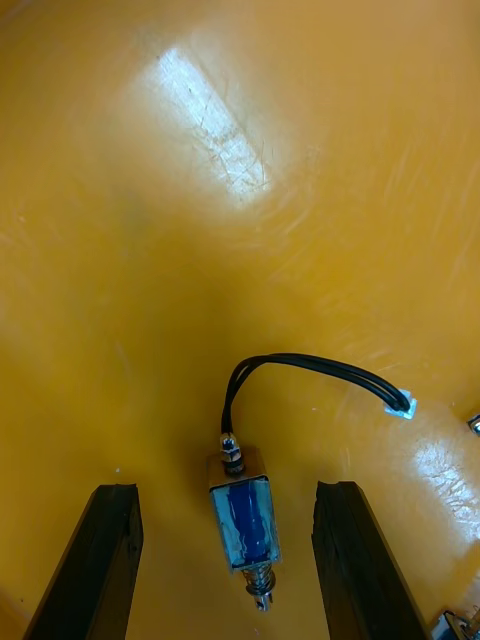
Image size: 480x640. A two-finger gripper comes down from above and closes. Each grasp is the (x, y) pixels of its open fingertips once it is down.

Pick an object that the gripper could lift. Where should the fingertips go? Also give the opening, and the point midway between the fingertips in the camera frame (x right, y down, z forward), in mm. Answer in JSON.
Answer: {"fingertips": [[174, 505], [307, 482]], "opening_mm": 39, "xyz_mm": [3, 53, 113]}

